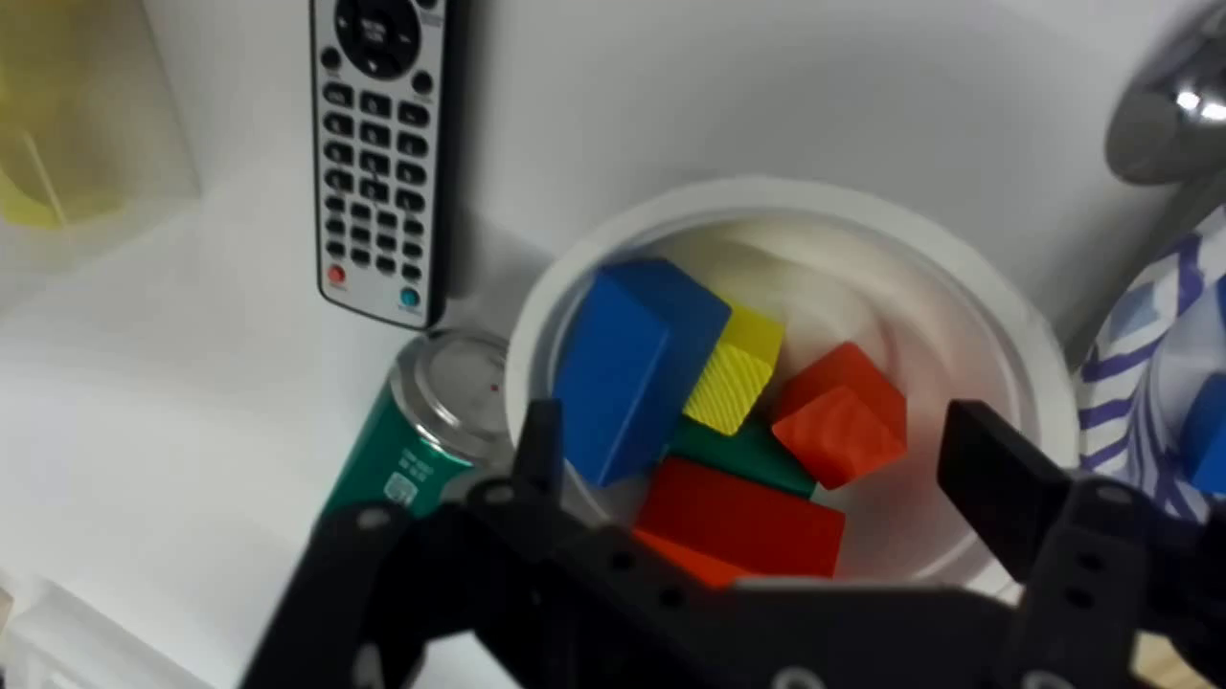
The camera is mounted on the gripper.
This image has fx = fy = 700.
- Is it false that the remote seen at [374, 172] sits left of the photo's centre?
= no
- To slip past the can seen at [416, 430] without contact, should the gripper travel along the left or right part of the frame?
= right
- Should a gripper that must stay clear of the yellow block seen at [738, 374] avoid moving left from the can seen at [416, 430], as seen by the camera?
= no
